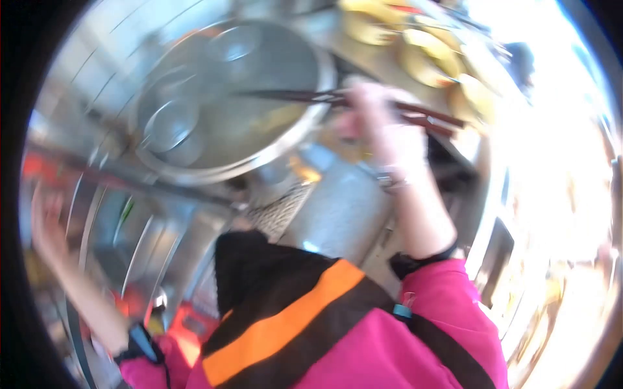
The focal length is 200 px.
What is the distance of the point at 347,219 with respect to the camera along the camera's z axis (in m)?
1.283

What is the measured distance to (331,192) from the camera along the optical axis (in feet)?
4.387

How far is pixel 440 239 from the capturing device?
245mm

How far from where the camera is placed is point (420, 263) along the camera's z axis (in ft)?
0.929

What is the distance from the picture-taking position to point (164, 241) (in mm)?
498

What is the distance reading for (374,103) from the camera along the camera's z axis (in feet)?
0.531

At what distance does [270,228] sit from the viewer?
114.3 cm

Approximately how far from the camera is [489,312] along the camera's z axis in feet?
1.535

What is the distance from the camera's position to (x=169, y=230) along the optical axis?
0.508 m
